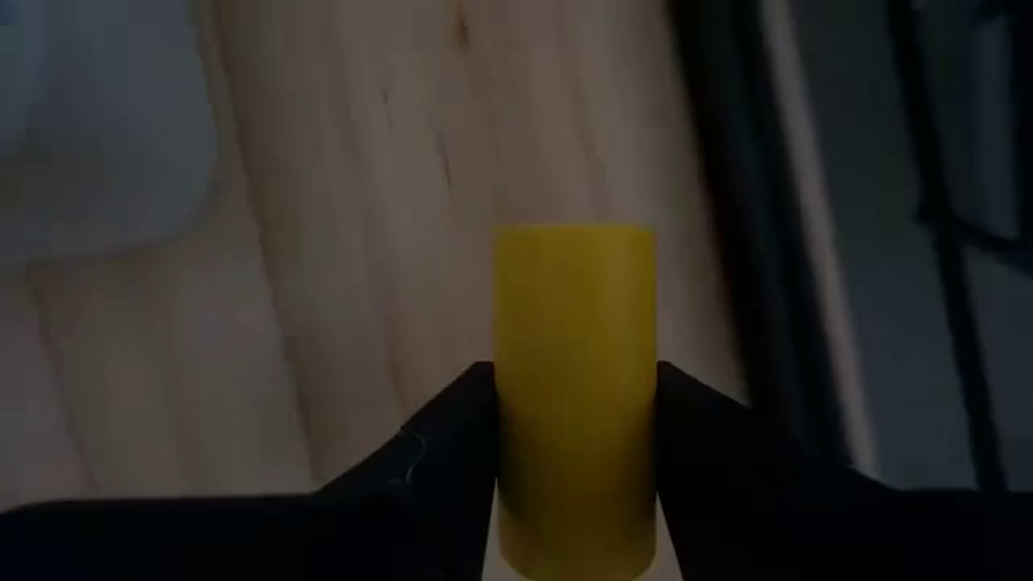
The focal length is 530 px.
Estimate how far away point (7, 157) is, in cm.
11.9
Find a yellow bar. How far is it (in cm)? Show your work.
Location: (575, 372)
Opposite edges: (499, 402), (654, 402)
Span in pixels = 654 − 499 = 155 px
Real span ≈ 2.5 cm
Depth = focal length × real span / span in pixels = 530 × 2.5 / 155 = 8.5 cm
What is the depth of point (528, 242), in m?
0.081
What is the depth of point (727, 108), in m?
0.148
